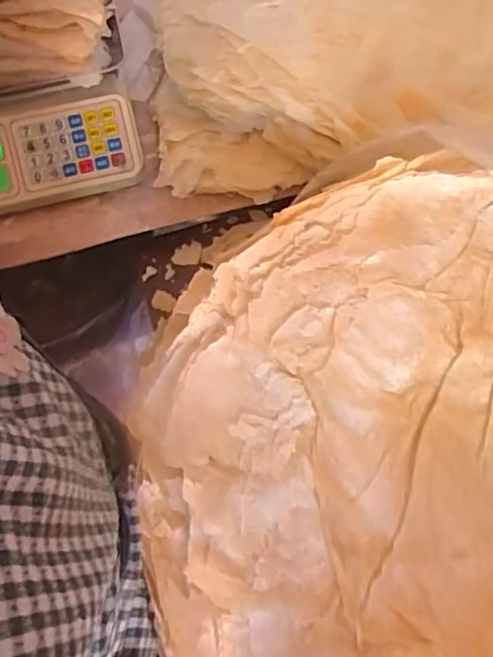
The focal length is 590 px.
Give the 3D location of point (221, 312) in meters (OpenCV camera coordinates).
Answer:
(-0.021, -0.017, 0.511)

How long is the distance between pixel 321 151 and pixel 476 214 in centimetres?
18.0

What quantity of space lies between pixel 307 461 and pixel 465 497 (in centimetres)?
13.2

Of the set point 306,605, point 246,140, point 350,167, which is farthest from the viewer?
point 246,140

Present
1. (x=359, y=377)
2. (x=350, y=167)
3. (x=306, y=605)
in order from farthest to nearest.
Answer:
(x=350, y=167)
(x=359, y=377)
(x=306, y=605)

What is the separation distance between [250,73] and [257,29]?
80 mm

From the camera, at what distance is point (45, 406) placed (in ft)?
0.94

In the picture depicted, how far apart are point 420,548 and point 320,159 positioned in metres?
0.39

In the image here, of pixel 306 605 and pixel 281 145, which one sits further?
pixel 281 145

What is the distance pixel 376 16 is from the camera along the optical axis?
656mm

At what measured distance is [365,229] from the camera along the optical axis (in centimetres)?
54.4

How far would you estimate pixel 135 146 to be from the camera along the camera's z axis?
637mm

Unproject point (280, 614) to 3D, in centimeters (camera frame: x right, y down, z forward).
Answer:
(2.3, 19.5, 44.9)

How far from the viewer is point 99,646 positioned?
1.054 feet

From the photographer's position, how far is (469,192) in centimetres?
54.4

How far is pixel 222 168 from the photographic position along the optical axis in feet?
2.15

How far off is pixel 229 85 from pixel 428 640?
1.740 feet

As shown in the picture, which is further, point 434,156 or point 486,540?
point 434,156

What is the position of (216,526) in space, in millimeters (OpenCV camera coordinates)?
(-22, 139, 453)

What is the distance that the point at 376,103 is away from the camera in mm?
629

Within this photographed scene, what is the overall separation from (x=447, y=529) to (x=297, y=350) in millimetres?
177

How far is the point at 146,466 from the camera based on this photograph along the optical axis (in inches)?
18.15
